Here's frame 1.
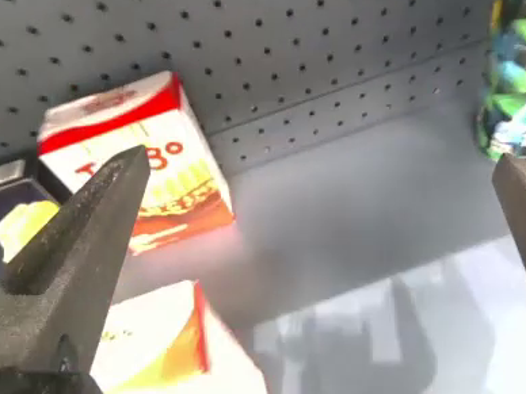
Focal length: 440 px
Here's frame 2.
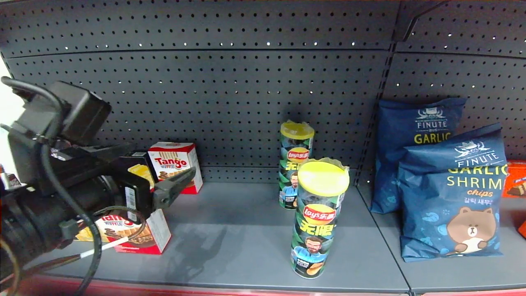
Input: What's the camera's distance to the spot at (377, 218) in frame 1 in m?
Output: about 0.370 m
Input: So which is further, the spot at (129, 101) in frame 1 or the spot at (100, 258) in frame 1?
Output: the spot at (129, 101) in frame 1
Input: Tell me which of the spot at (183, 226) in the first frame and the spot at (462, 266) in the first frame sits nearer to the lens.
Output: the spot at (462, 266) in the first frame
